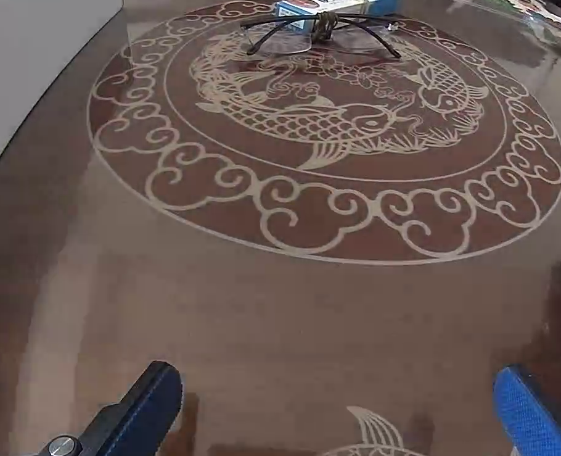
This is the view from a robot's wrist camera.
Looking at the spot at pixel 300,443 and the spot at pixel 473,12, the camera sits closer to the spot at pixel 300,443.
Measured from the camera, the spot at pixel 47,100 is 23.4 centimetres away.
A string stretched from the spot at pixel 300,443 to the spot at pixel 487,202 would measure 16.0 centimetres.
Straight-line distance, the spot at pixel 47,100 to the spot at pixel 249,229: 19.9 centimetres.
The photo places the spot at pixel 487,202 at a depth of 19.0 centimetres.
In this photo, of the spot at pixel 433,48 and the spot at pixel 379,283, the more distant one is the spot at pixel 433,48.
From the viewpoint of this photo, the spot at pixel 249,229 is 17.1 centimetres away.
